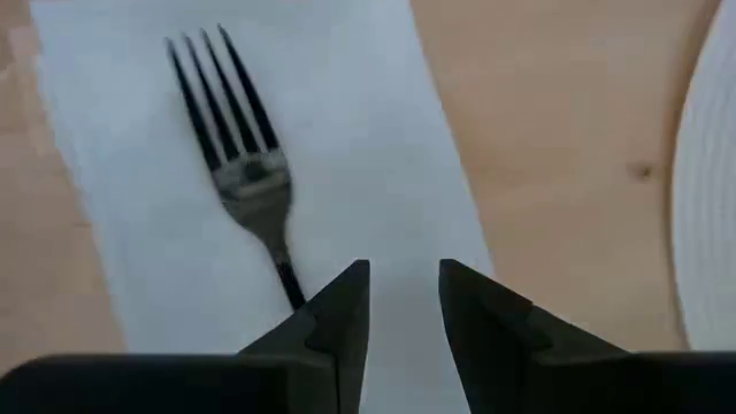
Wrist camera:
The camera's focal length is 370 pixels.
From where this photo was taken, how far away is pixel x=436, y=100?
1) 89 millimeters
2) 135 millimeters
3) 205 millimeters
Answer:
2)
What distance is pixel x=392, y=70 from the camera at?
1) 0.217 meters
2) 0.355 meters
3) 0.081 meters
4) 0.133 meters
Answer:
4)
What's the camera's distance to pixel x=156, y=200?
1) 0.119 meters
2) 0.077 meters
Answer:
1)
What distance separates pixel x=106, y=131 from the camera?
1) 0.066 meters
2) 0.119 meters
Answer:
2)
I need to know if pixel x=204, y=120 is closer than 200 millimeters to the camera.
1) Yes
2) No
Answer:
1)
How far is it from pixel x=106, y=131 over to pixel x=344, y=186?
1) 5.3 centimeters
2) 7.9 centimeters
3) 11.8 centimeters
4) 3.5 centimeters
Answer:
2)
